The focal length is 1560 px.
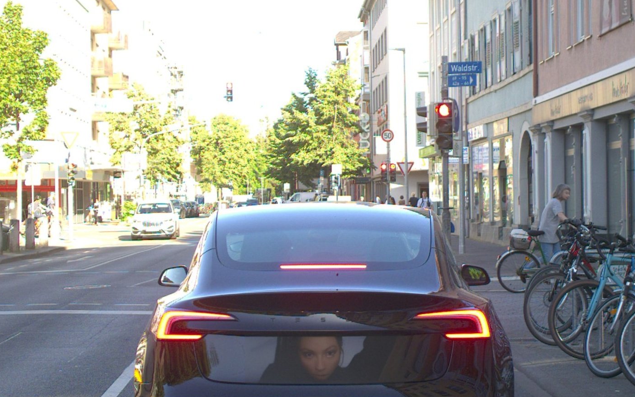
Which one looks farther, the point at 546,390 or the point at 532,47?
the point at 532,47

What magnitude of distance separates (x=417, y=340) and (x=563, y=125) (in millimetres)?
32061

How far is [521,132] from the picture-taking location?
46.4 m

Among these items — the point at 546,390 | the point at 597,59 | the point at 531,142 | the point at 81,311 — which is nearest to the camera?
the point at 546,390

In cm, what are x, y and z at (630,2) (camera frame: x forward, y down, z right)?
(3090, -386, 619)

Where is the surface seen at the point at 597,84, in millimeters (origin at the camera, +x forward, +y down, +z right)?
(34010, -2468, 6102)

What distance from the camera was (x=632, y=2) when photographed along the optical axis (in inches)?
1209

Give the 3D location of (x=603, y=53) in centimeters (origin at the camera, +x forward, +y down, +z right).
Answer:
(3380, -312, 621)

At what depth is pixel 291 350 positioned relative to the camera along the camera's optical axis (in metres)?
6.91

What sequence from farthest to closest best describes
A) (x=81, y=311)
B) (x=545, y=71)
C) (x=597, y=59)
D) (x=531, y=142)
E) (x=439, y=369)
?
1. (x=531, y=142)
2. (x=545, y=71)
3. (x=597, y=59)
4. (x=81, y=311)
5. (x=439, y=369)

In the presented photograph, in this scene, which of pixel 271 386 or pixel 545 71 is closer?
pixel 271 386

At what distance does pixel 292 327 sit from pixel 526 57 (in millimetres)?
38414

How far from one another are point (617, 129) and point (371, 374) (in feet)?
89.7

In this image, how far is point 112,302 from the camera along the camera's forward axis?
71.1 ft

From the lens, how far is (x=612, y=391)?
11709mm

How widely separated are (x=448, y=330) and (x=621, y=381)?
18.1 ft

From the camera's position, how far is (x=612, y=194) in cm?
3350

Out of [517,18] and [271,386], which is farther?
[517,18]

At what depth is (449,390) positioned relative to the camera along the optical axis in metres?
6.93

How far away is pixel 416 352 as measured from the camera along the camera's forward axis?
6.96 meters

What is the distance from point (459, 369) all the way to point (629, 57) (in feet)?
82.3

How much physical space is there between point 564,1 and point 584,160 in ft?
13.5

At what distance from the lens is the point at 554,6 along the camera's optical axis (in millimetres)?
40173
